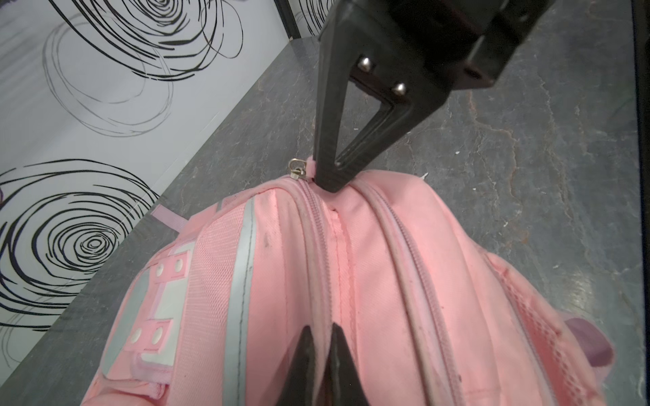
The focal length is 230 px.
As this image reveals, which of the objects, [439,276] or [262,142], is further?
[262,142]

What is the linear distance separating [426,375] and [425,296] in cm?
2.8

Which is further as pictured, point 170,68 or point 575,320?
point 170,68

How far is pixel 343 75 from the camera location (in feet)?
0.34

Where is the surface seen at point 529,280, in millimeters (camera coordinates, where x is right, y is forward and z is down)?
(190, 207, 63)

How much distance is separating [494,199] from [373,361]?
247 mm

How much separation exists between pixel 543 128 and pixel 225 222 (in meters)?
0.37

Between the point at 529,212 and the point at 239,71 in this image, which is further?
the point at 239,71

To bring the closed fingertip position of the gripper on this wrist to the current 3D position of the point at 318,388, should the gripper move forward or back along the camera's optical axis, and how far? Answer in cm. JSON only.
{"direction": "back", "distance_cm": 1.9}

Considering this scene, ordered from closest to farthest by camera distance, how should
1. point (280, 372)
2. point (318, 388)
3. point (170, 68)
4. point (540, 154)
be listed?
1. point (318, 388)
2. point (280, 372)
3. point (540, 154)
4. point (170, 68)

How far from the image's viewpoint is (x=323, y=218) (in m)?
0.13

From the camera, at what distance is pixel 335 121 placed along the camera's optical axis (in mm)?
118

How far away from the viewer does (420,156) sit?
0.32 m

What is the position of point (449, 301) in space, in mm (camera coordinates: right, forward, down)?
(58, 104, 41)

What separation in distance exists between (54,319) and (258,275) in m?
0.61

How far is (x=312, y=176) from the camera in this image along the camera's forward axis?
137 millimetres

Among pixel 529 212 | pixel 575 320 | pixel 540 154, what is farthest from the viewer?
pixel 540 154

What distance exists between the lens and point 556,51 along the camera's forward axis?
32.9 centimetres

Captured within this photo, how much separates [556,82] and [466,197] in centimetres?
20.7

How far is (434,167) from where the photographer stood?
30.3 centimetres

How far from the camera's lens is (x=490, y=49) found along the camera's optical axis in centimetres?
8.7

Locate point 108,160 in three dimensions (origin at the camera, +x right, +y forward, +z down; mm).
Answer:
(-443, 467, -91)

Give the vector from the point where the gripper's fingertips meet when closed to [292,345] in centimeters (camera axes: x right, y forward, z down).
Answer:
(-1.3, 0.7, 0.7)

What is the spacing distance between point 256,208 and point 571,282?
271 millimetres

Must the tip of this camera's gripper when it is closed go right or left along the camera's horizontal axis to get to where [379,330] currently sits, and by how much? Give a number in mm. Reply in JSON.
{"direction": "right", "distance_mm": 25}

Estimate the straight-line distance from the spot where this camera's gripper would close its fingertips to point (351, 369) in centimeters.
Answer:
2.8

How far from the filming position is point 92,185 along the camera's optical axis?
0.46 metres
